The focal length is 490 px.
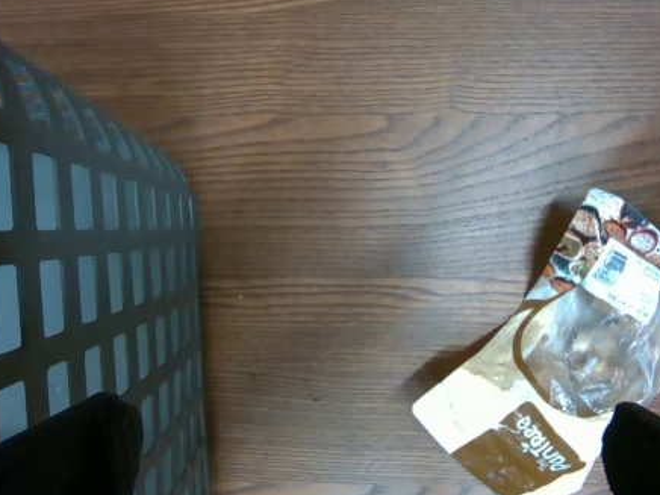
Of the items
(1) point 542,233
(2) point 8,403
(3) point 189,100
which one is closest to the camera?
(2) point 8,403

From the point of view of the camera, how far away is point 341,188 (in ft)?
1.229

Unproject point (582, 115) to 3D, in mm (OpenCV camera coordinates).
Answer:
(187, -98, 351)

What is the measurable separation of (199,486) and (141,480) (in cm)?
12.3

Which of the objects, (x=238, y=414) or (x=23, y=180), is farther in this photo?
(x=238, y=414)

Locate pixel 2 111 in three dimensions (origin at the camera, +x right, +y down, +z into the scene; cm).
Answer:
(-9.4, -3.9, 14.9)

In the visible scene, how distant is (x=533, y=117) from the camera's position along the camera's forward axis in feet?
1.166

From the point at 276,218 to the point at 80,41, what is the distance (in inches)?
8.10

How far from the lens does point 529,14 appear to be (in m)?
0.353

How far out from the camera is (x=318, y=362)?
38.3 cm

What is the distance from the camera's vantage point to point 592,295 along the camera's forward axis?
0.321 metres

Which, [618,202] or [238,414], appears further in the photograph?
[238,414]

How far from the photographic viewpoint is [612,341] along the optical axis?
1.058 feet

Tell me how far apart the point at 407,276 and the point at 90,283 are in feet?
0.761

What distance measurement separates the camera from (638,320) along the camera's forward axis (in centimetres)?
30.9

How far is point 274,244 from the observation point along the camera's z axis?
383 mm

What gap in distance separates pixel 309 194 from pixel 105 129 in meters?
0.175

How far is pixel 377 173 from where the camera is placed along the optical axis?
37.1 centimetres

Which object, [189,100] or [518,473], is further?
[189,100]

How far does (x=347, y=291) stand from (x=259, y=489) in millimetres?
174

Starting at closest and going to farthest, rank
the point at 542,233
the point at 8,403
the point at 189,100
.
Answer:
the point at 8,403 < the point at 542,233 < the point at 189,100

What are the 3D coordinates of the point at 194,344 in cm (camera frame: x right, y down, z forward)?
(-8.8, 6.4, 33.0)

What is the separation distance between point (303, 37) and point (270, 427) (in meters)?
0.302
